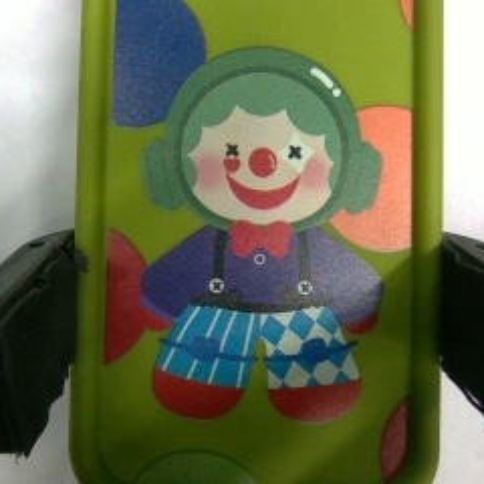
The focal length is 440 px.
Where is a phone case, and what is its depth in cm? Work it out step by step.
Position in the image: (257, 370)
Edges: (77, 242), (438, 242)
Size in the image = 438 - 77 = 361 px
True size ≈ 6.8 cm
Distance from the camera = focal length * true size / size in the image = 440 * 6.8 / 361 = 8.3 cm
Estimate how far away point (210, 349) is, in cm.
8.3
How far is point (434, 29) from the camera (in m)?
0.082
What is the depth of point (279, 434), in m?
0.082
